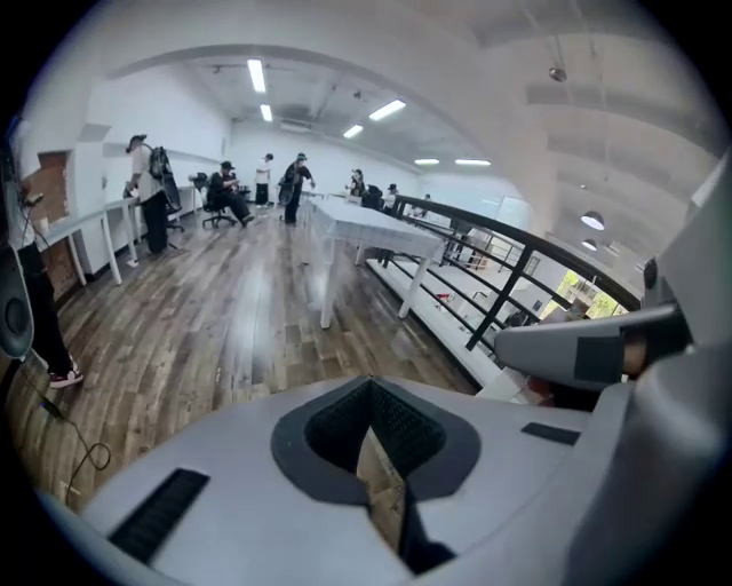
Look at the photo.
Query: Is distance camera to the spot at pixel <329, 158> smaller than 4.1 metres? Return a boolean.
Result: False
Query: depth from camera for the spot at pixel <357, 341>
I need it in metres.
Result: Approximately 1.18 metres
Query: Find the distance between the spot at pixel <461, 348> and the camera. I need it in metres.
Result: Approximately 1.22 metres
